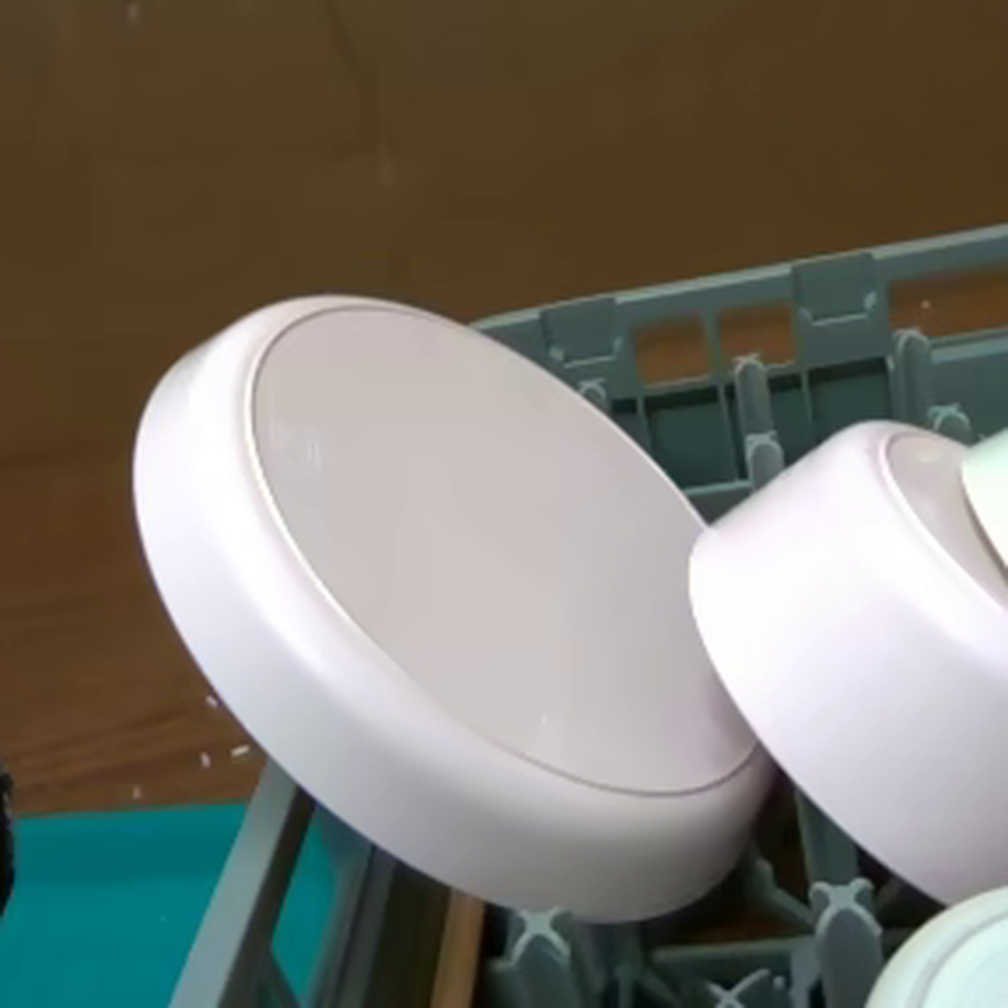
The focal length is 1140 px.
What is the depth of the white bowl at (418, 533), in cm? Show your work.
Real size ≈ 16.7 cm
Edge pixels: (200, 347), (722, 869)
Size in the image = √((722 - 200)² + (869 - 347)²) = 738 px
Distance = focal length × real size / size in the image = 1140 × 16.7 / 738 = 25.8 cm
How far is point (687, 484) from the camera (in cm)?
46.1
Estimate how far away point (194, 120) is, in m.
0.600
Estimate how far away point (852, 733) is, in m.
0.217
